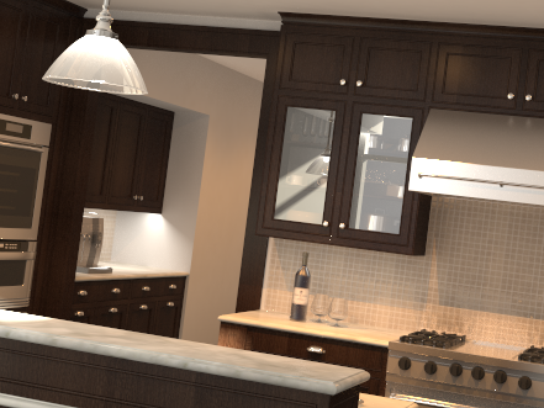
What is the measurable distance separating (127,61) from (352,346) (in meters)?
2.66

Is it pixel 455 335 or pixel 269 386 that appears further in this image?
pixel 455 335

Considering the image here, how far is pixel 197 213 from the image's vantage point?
869cm

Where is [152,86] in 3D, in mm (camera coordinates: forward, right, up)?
(7703, -840, 828)

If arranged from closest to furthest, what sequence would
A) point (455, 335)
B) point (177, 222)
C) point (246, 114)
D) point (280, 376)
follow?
point (280, 376) < point (455, 335) < point (177, 222) < point (246, 114)

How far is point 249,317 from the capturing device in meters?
5.82

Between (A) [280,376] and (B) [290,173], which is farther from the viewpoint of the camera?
(B) [290,173]

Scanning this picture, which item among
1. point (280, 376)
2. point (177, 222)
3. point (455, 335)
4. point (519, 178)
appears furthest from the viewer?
point (177, 222)

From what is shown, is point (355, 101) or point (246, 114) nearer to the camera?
point (355, 101)

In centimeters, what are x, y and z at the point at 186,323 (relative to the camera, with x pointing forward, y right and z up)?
(874, -67, -95)

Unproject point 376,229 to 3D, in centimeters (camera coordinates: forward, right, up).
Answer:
(583, 56, -14)

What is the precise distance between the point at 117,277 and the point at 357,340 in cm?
256

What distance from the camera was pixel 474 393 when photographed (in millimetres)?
5257

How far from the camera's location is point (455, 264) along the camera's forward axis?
5965mm

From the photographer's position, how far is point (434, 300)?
600 centimetres

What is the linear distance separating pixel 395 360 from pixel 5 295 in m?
2.36

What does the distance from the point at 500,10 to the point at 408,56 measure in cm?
70

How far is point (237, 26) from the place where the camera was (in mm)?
6477

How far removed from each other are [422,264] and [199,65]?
307 centimetres

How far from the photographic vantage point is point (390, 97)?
19.1 feet

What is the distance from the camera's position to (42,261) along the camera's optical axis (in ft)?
22.0

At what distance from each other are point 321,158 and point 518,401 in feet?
5.52

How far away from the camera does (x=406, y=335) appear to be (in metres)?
5.50
